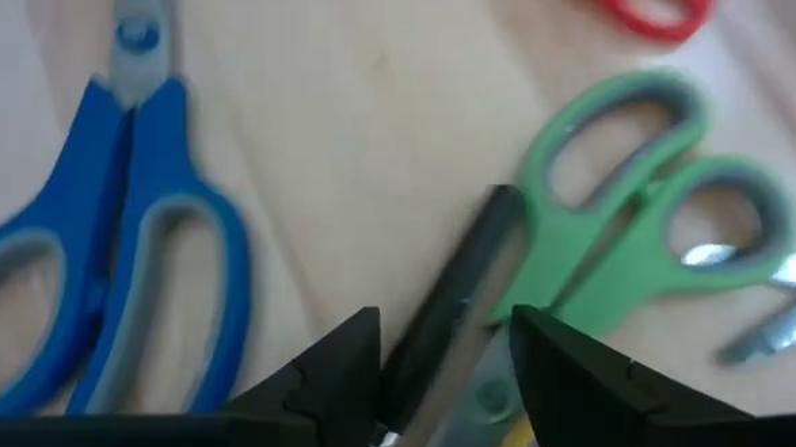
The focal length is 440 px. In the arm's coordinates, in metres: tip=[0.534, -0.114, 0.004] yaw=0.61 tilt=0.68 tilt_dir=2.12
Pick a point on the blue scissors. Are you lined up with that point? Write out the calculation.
Blue scissors: at (125, 180)
Where the gripper would land if lowered straight down: (450, 327)
Offset right in the picture ≈ -0.087 m
Offset up in the picture ≈ 0.036 m
Picture right, in the arm's axes = (cos(yaw), sin(yaw)) = (cos(0.61), sin(0.61)) = (0.820, 0.573)
Picture up, in the arm's axes = (-sin(yaw), cos(yaw)) = (-0.573, 0.820)
Move = offset right × picture right + offset up × picture up = -0.087 × (0.820, 0.573) + 0.036 × (-0.573, 0.820) = (-0.092, -0.020) m
New position = tip + move = (0.534, -0.114) + (-0.092, -0.020) = (0.442, -0.134) m
Distance to move = √((-0.092)² + (-0.020)²) = 0.094 m
Lined up (within 0.02 m)? 0.094 ≥ 0.02, so no
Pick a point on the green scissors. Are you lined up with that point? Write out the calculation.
Green scissors: at (636, 272)
Where the gripper would land if lowered straight down: (450, 327)
Offset right in the picture ≈ 0.054 m
Offset up in the picture ≈ 0.016 m
Picture right, in the arm's axes = (cos(yaw), sin(yaw)) = (cos(0.61), sin(0.61)) = (0.820, 0.573)
Picture up, in the arm's axes = (-sin(yaw), cos(yaw)) = (-0.573, 0.820)
Move = offset right × picture right + offset up × picture up = 0.054 × (0.820, 0.573) + 0.016 × (-0.573, 0.820) = (0.035, 0.044) m
New position = tip + move = (0.534, -0.114) + (0.035, 0.044) = (0.569, -0.070) m
Distance to move = √(0.035² + 0.044²) = 0.056 m
Lined up (within 0.02 m)? 0.056 ≥ 0.02, so no
